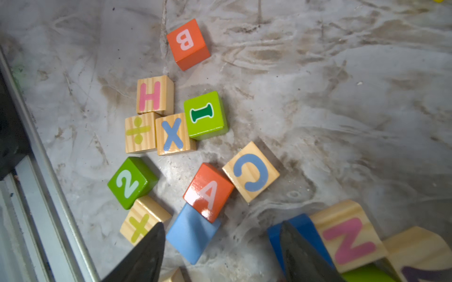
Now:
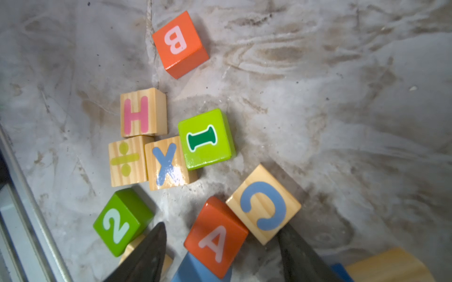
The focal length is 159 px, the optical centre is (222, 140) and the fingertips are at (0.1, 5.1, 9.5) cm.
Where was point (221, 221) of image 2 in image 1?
[214, 178]
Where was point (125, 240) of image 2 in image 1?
[134, 196]
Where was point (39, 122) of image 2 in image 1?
[62, 103]
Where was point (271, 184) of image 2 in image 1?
[258, 156]
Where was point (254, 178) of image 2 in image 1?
[246, 151]
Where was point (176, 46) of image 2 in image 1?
[185, 44]
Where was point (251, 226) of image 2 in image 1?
[239, 188]
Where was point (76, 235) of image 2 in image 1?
[88, 198]
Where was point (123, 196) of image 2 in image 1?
[134, 161]
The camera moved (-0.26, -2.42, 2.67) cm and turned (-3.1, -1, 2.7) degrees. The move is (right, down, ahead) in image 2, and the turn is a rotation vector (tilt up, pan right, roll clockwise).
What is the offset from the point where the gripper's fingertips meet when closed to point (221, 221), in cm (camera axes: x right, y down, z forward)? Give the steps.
Match in image 1: (214, 178)
Lens distortion: small
Corrected for the turn = (214, 178) rotated by (3.1, 1, -2.7) degrees = (218, 169)
Shift in y = 169 − 221 = -52 px
Pixels from centre = 169 − 140 = 29 px
Depth = (focal length × move down − pixels from centre × move ahead) ÷ shift = (159 × (-2.42) − 29 × 2.67) ÷ (-52) = (-384.78 − 77.43) ÷ (-52) = -462.21 ÷ (-52) = 8.9 cm
Right of the camera ≈ -0.1 cm
Down from the camera ≈ 4.3 cm
From the fingertips = (right, down, depth) − fingertips = (-0.1, 4.3, 8.9) − (0.1, 5.1, 9.5) = (-0.2, -0.8, -0.6) cm
If I closed now, would that point be between the fingertips? maybe
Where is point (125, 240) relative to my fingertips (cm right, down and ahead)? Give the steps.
Match in image 1: (134, 196)
Lens distortion: small
Corrected for the turn = (134, 196) rotated by (3.1, 1, -2.7) degrees = (142, 190)
Shift in y = 190 − 240 = -50 px
Pixels from centre = 190 − 140 = 50 px
Depth = (focal length × move down − pixels from centre × move ahead) ÷ shift = (159 × (-2.42) − 50 × 2.67) ÷ (-50) = (-384.78 − 133.5) ÷ (-50) = -518.28 ÷ (-50) = 10.4 cm
Right of the camera ≈ -6.4 cm
Down from the camera ≈ 6.2 cm
From the fingertips = (right, down, depth) − fingertips = (-6.4, 6.2, 10.4) − (0.1, 5.1, 9.5) = (-6.5, 1.1, 0.9) cm
If I closed now, would that point be between the fingertips? no
